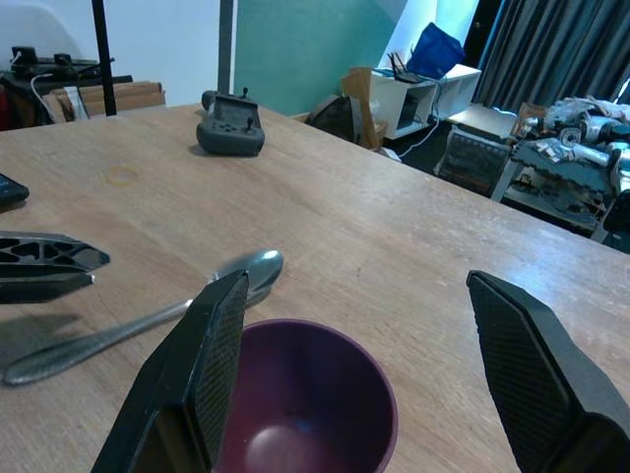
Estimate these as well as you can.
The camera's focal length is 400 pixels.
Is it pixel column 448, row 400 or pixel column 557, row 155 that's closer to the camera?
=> Pixel column 448, row 400, it seems.
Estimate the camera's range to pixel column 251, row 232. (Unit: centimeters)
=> Roughly 39.5 cm from the viewpoint.
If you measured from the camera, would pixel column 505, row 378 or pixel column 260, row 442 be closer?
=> Closer: pixel column 505, row 378
